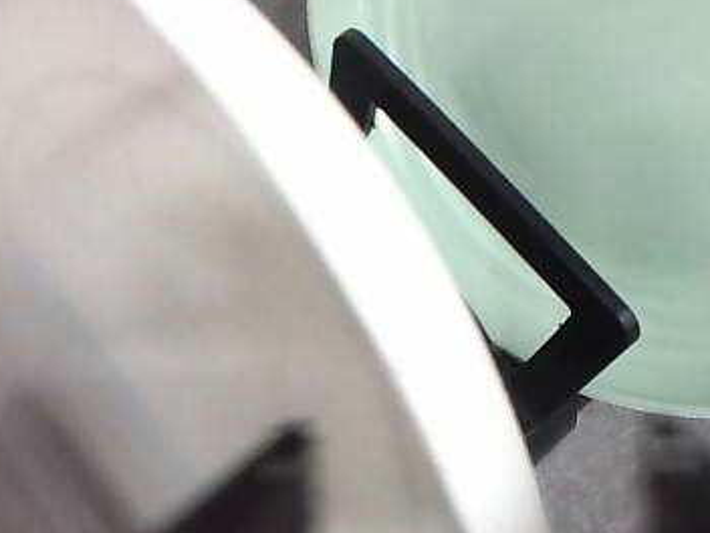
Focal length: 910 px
Q: Please tell me the depth of the spot at pixel (21, 194) as seen from the camera. Use cm. No need to be exact.
A: 20 cm
Q: Give me the depth of the spot at pixel (305, 150). Use cm. No need to be exact.
A: 9 cm
Q: Camera distance of the spot at pixel (372, 79)? Use cm. No need to be exact.
A: 24 cm
Q: what is distance of the spot at pixel (404, 25) to the camera
Use cm. No need to be exact.
A: 27 cm
Q: Which is nearest the camera out of the spot at pixel (178, 261) and the spot at pixel (702, 342)?
A: the spot at pixel (178, 261)
